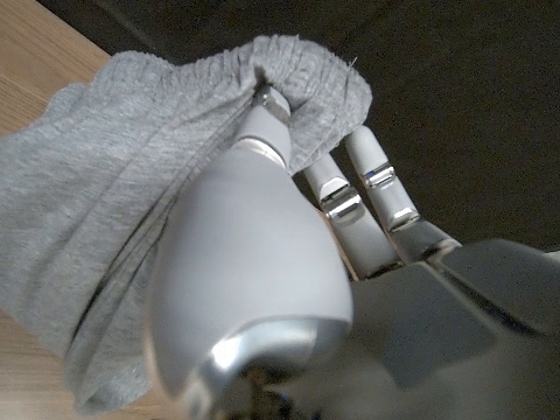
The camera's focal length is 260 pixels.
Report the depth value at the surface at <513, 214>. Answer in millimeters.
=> 542 millimeters
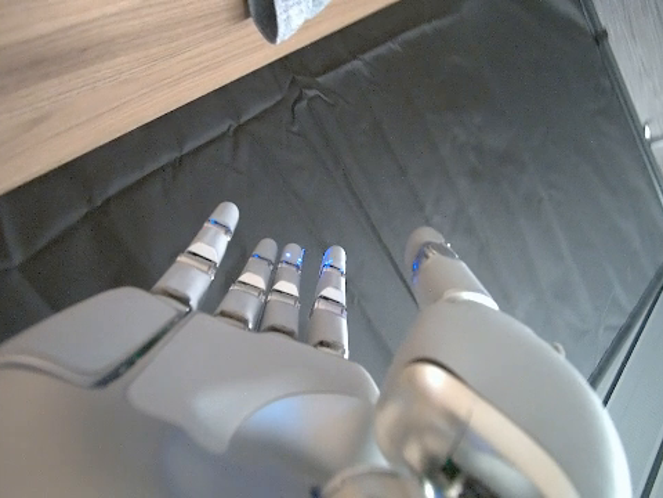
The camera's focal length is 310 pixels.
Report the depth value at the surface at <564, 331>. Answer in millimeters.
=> 669 millimeters
